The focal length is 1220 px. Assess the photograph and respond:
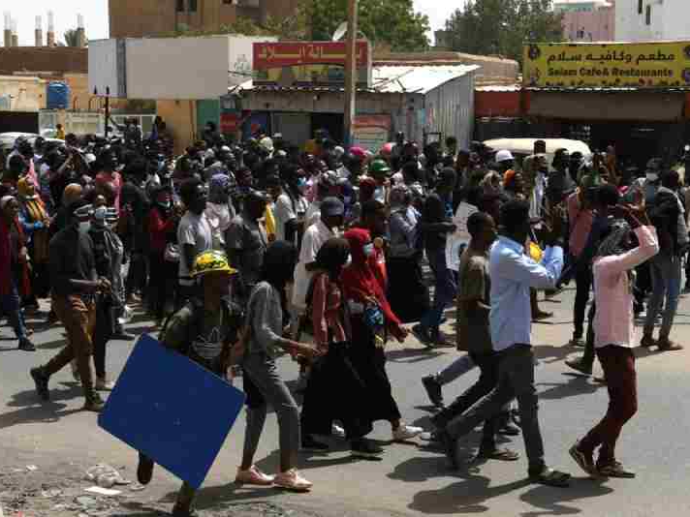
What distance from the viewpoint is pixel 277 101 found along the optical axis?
103 ft

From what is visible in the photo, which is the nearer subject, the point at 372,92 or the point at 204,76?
the point at 372,92

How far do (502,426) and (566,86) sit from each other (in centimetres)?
2260

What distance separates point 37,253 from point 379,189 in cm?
385

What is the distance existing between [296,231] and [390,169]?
2.73 meters

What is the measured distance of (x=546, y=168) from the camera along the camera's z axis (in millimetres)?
14659

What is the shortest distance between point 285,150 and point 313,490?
11584mm

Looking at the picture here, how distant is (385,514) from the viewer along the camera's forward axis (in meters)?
6.93

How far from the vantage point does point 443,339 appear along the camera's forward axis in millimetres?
11795

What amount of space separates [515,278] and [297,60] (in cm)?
2413

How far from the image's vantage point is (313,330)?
7.90m

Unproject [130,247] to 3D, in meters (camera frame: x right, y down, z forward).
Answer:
(-2.47, -0.13, 14.06)

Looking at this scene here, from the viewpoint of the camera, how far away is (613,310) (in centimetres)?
745

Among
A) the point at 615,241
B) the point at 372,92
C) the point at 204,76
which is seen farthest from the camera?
the point at 204,76

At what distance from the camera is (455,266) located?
38.3ft

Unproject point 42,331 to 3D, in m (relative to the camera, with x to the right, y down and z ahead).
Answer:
(-3.14, 0.76, 12.65)

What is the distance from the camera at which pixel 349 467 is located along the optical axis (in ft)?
25.9

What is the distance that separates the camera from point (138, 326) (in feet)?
42.2

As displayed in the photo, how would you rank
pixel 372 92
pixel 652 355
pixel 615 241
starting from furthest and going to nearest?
pixel 372 92
pixel 652 355
pixel 615 241

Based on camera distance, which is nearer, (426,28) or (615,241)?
(615,241)

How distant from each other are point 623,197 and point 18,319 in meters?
5.63

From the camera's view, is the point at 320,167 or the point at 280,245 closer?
the point at 280,245

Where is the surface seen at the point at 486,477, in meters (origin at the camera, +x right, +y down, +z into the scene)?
(0.88, 1.37, 7.64)
